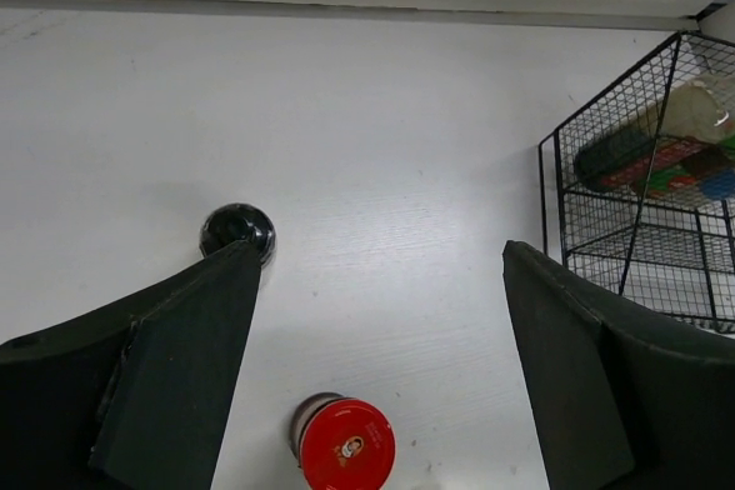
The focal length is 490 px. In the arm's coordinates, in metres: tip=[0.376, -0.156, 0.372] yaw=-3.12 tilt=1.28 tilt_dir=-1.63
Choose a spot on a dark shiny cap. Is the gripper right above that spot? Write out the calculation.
Dark shiny cap: at (234, 221)
Spot straight below the gripper: (291, 348)
Error right in the image ~ -0.057 m
Error up in the image ~ 0.079 m
Image right, in the arm's axes = (cos(yaw), sin(yaw)) = (cos(-3.12), sin(-3.12)) = (-1.000, -0.022)
Image up, in the arm's axes = (-sin(yaw), cos(yaw)) = (0.022, -1.000)
Move = error right * image right + error up * image up = -0.057 * (-1.000, -0.022) + 0.079 * (0.022, -1.000) = (0.059, -0.078) m
Target = tip + move = (0.376, -0.156) + (0.059, -0.078) = (0.435, -0.234) m
Length of the move = sqrt(0.059**2 + (-0.078)**2) = 0.098 m
Lined up (within 0.02 m)? 0.098 >= 0.02, so no
